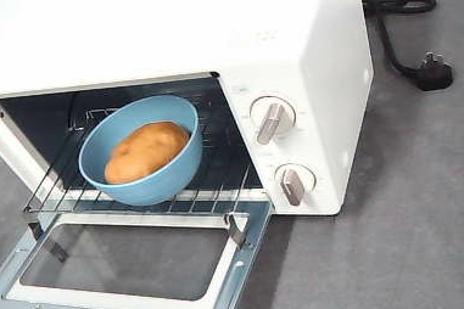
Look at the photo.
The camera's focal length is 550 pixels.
<question>If you measured the potato with a tape, what would you get along its longest side? Roughly is fine. Write numbers in words.</question>
<answer>three inches</answer>
<question>I want to know how far the blue bowl is from the camera. Roughly is fine. Write numbers in words.</question>
<answer>nineteen inches</answer>
